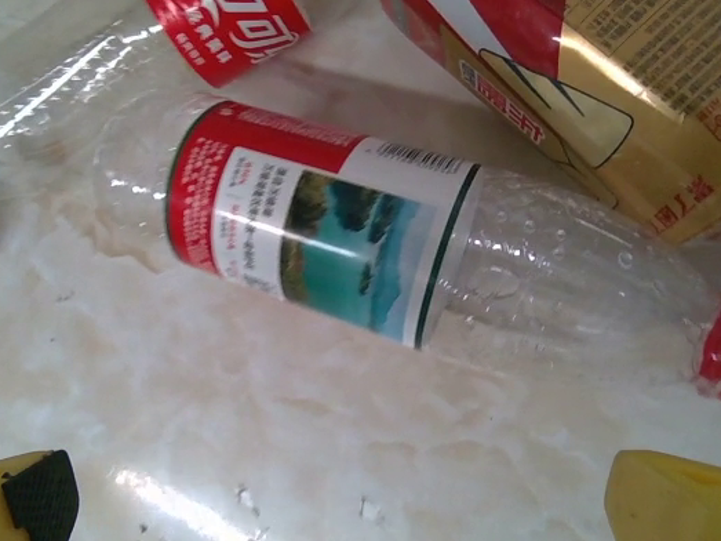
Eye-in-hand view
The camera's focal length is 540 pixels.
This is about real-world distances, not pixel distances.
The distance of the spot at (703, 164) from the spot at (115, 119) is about 18.4 centimetres.
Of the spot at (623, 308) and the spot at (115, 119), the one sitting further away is the spot at (115, 119).
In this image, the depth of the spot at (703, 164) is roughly 14.3 centimetres.
